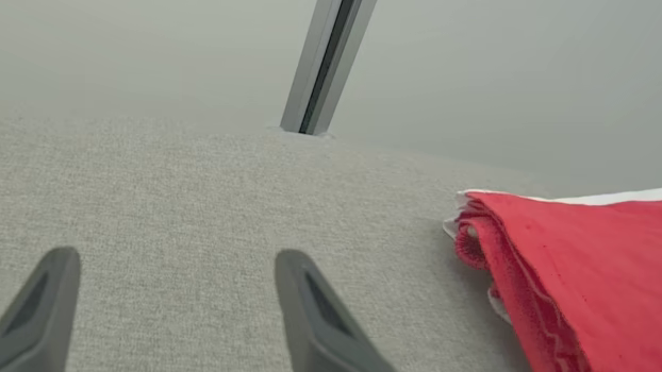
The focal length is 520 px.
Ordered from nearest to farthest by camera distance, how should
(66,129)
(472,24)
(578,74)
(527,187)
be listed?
(66,129)
(527,187)
(472,24)
(578,74)

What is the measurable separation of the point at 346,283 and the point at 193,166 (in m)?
0.123

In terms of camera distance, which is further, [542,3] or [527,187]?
[542,3]

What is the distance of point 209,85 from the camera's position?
0.669 metres

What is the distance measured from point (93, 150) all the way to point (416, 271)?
0.195 meters

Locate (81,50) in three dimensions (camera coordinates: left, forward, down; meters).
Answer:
(0.300, 0.599, -0.170)

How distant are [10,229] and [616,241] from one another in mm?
275

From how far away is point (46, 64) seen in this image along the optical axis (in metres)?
0.596

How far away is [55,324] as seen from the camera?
74 millimetres

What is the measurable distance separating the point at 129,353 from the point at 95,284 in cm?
3.8

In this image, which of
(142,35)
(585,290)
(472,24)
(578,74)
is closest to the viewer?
(585,290)

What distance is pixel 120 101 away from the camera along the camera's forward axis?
0.640 metres

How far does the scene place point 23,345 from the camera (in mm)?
66

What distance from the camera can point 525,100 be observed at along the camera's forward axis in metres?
0.800

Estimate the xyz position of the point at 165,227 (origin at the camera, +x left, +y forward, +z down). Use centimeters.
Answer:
(8.0, 24.5, 2.0)

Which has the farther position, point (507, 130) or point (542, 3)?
point (507, 130)

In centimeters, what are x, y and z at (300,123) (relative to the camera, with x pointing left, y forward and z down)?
(4.3, 73.9, -8.5)

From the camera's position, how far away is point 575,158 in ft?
2.867

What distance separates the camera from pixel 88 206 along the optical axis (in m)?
0.241

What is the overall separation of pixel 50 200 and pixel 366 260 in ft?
0.532

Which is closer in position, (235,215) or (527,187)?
(235,215)

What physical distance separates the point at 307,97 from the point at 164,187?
463mm

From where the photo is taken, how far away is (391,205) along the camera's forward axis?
340mm
